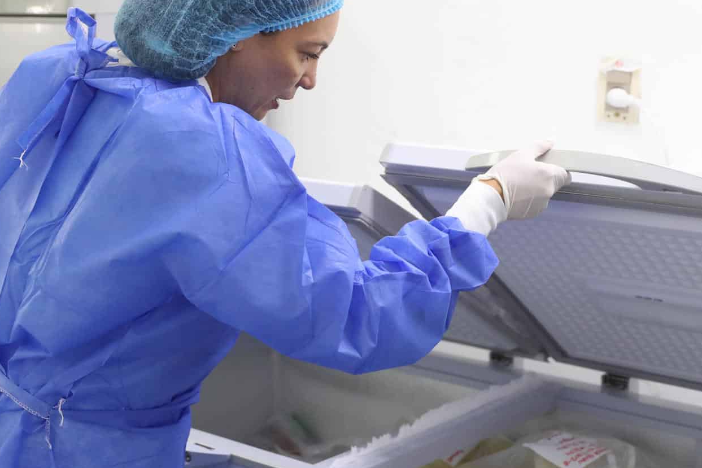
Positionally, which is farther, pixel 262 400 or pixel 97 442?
pixel 262 400

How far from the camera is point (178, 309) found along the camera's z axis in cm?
115

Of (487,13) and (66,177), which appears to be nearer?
(66,177)

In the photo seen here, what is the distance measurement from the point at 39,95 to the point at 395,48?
4.45 ft

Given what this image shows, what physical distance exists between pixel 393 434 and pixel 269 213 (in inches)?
26.9

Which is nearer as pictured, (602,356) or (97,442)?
(97,442)

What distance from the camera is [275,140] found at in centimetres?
110

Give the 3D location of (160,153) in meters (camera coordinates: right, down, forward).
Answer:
(-0.19, -0.08, 1.05)

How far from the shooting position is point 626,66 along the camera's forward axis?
6.78 ft

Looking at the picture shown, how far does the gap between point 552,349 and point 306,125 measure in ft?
3.67

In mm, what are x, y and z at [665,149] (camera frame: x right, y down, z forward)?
(609, -163, 2042)

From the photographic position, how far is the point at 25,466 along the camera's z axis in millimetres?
1163

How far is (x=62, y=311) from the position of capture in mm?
1101

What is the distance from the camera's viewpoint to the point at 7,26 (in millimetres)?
2339

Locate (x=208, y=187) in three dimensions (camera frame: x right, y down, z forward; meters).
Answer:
(-0.14, -0.05, 1.04)

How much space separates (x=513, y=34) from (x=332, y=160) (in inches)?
23.9

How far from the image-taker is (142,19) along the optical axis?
1187 millimetres

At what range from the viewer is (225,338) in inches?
48.2

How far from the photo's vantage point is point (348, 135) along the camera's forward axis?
259 centimetres

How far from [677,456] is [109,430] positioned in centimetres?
94

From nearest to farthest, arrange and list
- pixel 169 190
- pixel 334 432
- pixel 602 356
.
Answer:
1. pixel 169 190
2. pixel 602 356
3. pixel 334 432

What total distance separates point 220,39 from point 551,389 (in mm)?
922

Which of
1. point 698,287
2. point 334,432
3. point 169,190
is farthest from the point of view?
point 334,432
